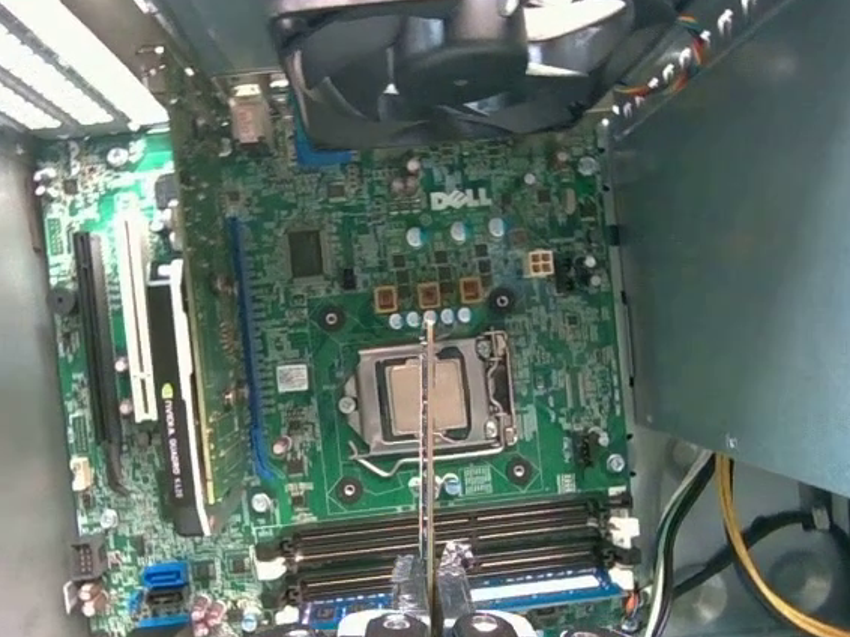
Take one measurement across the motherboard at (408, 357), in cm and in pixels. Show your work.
Physical span ≈ 24.3 cm
Edge pixels: (62, 388), (616, 340)
Span in pixels = sqrt((616 - 62)^2 + (388 - 340)^2) = 556 px
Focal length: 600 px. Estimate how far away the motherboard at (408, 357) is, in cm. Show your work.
Distance from the camera = focal length * physical span / span in pixels = 600 * 24.3 / 556 = 26.2 cm
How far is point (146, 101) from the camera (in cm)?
22.9
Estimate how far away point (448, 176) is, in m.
0.261
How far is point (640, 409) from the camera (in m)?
0.268
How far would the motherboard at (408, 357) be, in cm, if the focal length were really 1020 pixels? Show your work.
Distance from the camera = focal length * physical span / span in pixels = 1020 * 24.3 / 556 = 44.6 cm
